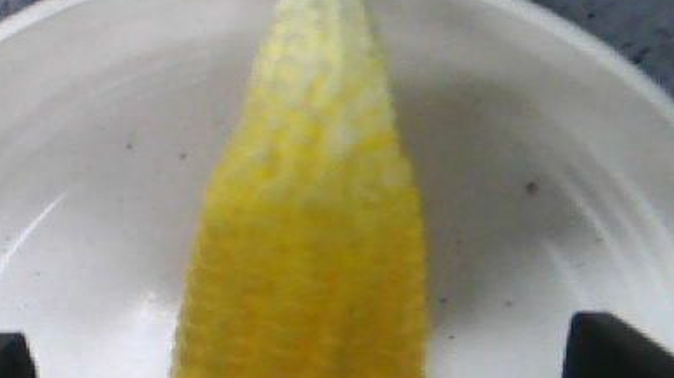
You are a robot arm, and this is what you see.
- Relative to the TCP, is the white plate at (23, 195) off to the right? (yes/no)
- no
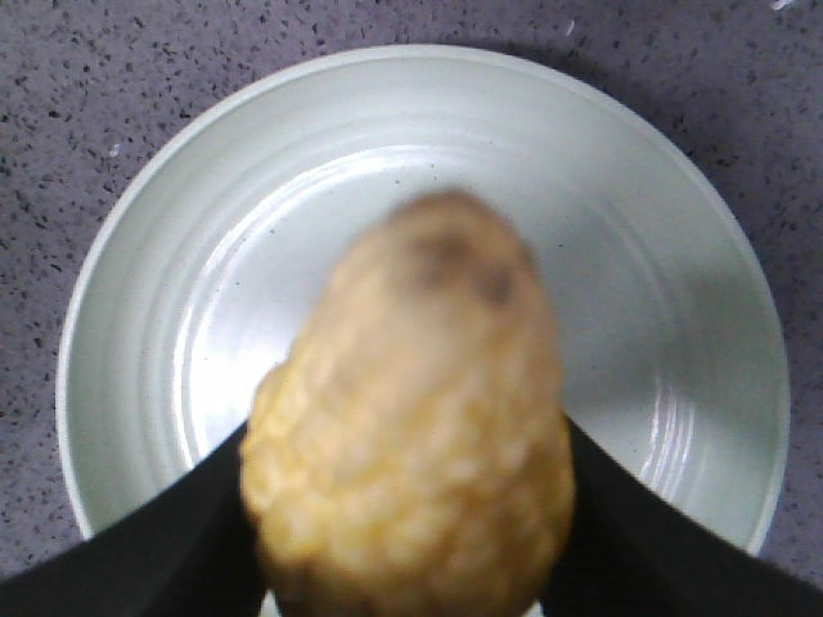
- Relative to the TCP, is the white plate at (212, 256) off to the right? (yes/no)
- no
